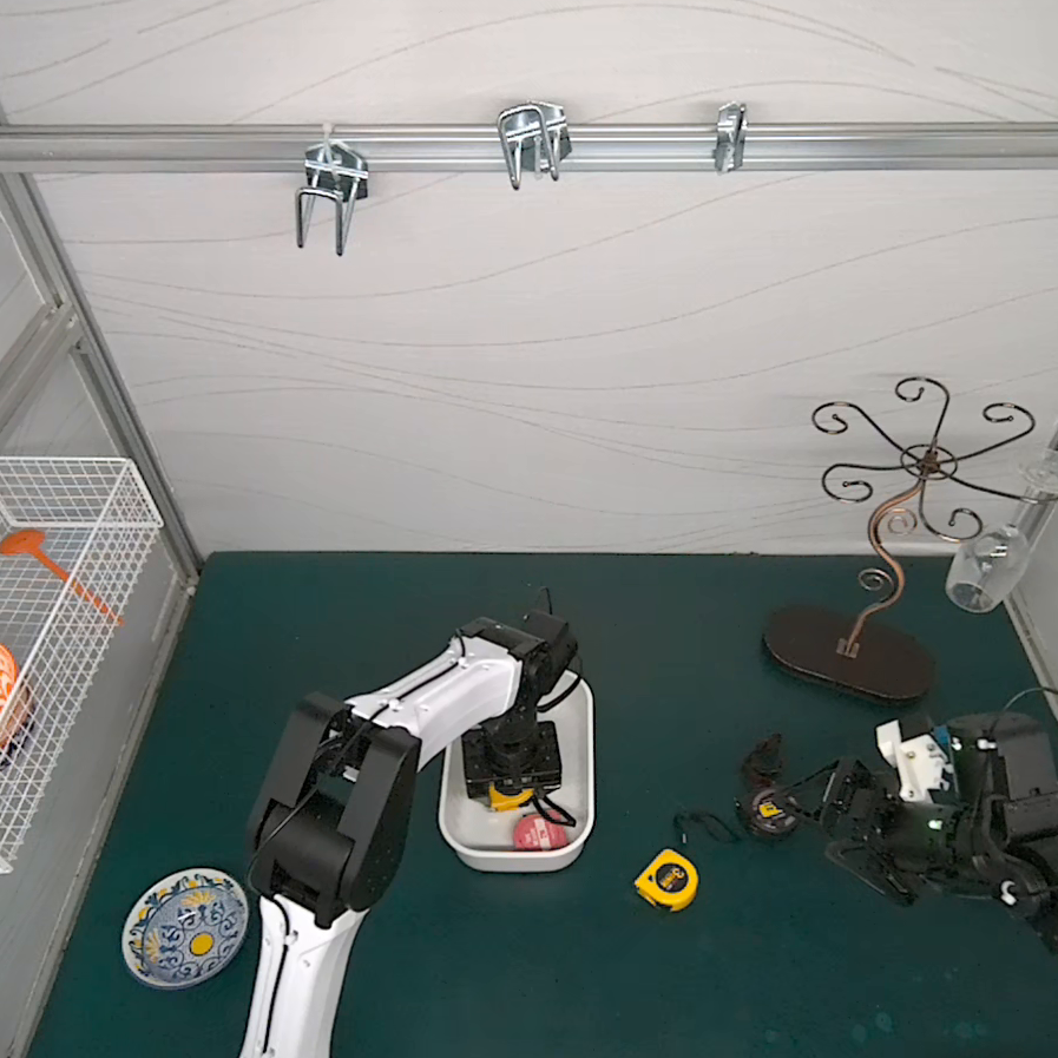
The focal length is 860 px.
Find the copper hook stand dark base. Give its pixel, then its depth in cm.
(868, 648), 111.0 cm
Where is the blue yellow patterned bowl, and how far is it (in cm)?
(192, 921), 88.4 cm
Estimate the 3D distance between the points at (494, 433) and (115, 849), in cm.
65.7
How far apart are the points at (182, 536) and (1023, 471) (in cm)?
103.9
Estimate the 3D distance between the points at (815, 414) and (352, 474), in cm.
58.8
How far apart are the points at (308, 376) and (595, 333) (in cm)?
34.9
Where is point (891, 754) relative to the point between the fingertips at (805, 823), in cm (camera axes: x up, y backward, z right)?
6.8, 3.1, 6.7
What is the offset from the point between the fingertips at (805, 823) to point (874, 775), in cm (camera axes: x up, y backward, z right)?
5.7, 8.2, 3.4
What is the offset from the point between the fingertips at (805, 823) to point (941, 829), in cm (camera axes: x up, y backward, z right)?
2.3, 12.7, 7.0
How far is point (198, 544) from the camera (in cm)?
123.5
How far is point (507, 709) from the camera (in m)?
0.746
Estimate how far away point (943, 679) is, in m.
1.096
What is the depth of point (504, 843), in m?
0.942
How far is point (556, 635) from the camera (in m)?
0.852
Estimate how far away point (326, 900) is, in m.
0.567
